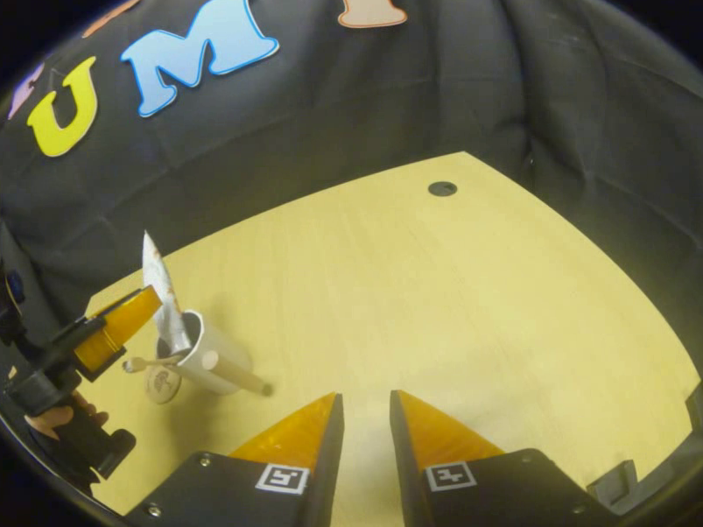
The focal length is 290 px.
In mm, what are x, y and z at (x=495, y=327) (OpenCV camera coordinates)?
(160, 76, 283)

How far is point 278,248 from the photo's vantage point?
497 mm

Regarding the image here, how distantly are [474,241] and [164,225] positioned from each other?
2.309 ft

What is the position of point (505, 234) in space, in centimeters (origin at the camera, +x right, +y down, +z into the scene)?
(23.1, -5.7, 39.2)

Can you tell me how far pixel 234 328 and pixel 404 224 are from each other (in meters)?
0.318

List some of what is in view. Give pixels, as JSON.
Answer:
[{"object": "toothbrush", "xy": [156, 363]}]

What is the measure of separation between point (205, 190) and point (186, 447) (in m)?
0.583

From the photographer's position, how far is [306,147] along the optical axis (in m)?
0.581

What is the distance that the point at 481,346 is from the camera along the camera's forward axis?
0.889ft

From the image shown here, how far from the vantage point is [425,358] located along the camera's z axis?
0.278 m

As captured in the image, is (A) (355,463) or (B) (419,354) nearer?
(A) (355,463)

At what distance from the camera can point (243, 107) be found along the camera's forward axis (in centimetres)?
48.4

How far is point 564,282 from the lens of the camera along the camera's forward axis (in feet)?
0.982

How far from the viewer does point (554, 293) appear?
292 millimetres

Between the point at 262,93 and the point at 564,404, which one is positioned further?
the point at 262,93

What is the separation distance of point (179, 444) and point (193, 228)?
0.571 metres

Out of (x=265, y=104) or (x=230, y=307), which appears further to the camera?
(x=265, y=104)

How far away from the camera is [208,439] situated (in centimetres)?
23.8
